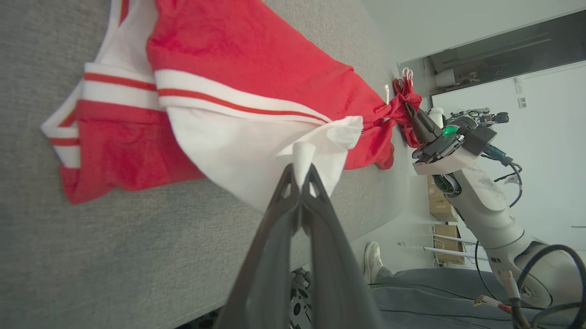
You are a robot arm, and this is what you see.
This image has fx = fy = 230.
The distance from the camera to point <123, 221> is 11.6 cm.
Seen from the camera, point <323, 92> lies at a depth of 23.3 cm.
The distance from the camera to point <45, 240> is 9.3 cm.
From the viewpoint of this photo, point <76, 112> is 9.4 cm away.
Point <123, 221> and point <98, 260> are 2.2 cm apart.
The range from the camera to point <98, 260> is 10.9 cm.
